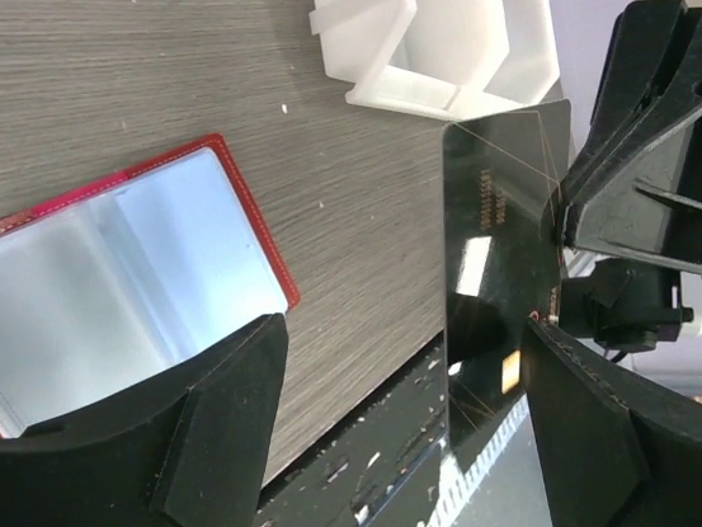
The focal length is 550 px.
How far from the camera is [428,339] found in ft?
1.39

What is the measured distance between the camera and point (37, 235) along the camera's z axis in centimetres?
22.3

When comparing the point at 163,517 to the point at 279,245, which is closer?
the point at 163,517

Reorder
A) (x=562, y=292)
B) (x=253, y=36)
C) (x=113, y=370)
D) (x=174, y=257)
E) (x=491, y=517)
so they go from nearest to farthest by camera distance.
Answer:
(x=113, y=370)
(x=174, y=257)
(x=253, y=36)
(x=491, y=517)
(x=562, y=292)

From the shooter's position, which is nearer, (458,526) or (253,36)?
(253,36)

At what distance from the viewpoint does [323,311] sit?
34.4 cm

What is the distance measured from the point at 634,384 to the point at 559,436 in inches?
0.91

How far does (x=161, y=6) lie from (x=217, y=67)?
1.50 inches

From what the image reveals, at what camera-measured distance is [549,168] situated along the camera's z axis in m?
0.15

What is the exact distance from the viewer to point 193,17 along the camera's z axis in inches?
11.55

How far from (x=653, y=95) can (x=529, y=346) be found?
0.12 m

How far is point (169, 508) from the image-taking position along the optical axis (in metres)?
0.08

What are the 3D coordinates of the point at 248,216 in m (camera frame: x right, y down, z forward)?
(-0.055, -0.026, 0.306)

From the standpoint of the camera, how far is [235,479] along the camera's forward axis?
108mm

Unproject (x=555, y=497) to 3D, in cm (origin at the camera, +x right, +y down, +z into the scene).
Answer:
(4.2, 4.8, 10.9)

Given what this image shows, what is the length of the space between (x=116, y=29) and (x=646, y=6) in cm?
23.1

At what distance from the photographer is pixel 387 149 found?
15.99 inches

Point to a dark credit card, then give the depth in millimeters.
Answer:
(500, 241), 141 millimeters
